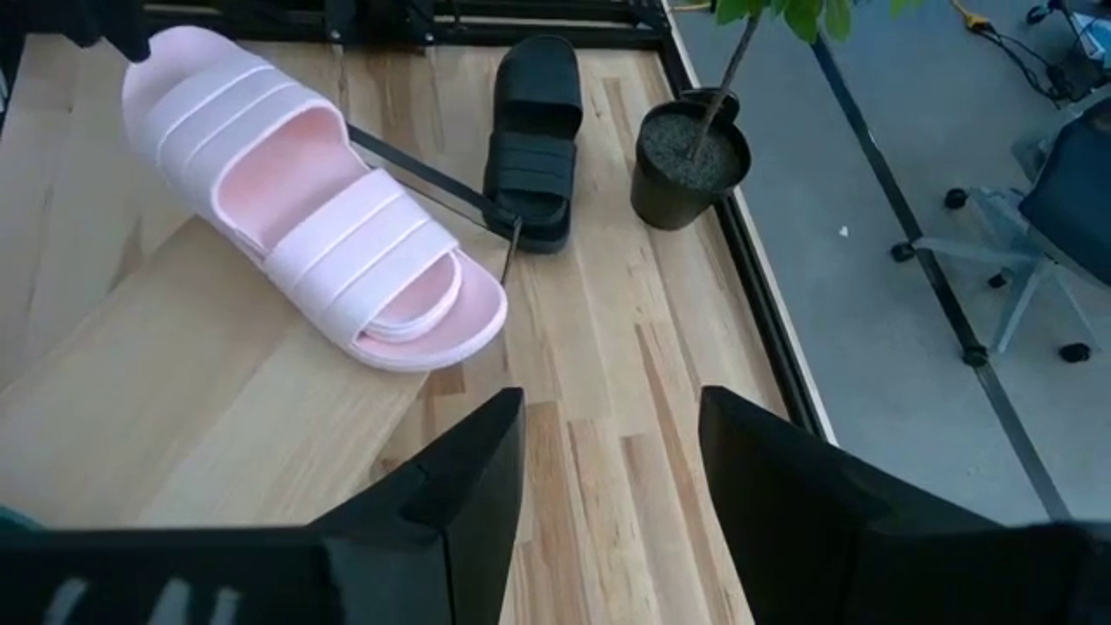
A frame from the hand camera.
Question: Robot gripper fingers open to 0.2 meters: is the black slide seen at (539, 94) narrow enough to fit between them? Answer yes or no.
Answer: yes

Question: To end up at the pink slide seen at (236, 131), should the plant pot seen at (669, 200) be nudged left or right?
Answer: left

Question: which direction does the pink slide seen at (236, 131) need to be dragged to reach the black slide seen at (539, 94), right or left?
Answer: right

Question: So to get the black slide seen at (539, 94) to the pink slide seen at (236, 131), are we moving it closer to the camera or farther from the camera?
Answer: closer

Question: Picture-wise, does getting the black slide seen at (539, 94) to the plant pot seen at (669, 200) require moving it down or up?
Answer: down

Question: Compared with the plant pot seen at (669, 200), is the pink slide seen at (236, 131) closer to the camera or farther from it?
Answer: closer

